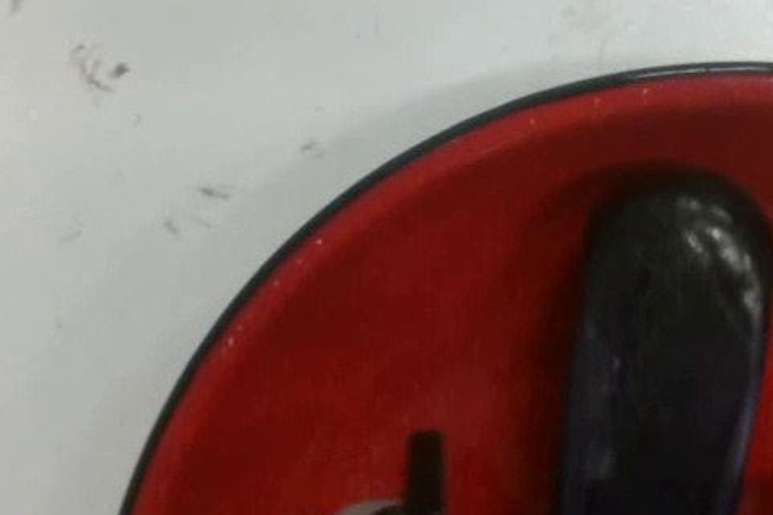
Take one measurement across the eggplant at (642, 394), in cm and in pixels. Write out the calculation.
Real size ≈ 3.5 cm
Edge pixels: (569, 386), (758, 409)
Size in the image = √((758 − 569)² + (409 − 386)²) = 190 px
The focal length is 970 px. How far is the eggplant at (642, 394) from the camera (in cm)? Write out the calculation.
Distance from the camera = focal length × real size ÷ size in the image = 970 × 3.5 ÷ 190 = 17.9 cm
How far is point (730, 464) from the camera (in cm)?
18.1
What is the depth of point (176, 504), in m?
0.198
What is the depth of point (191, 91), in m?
0.245
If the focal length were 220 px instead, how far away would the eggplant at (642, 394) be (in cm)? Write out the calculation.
Distance from the camera = focal length × real size ÷ size in the image = 220 × 3.5 ÷ 190 = 4.1 cm
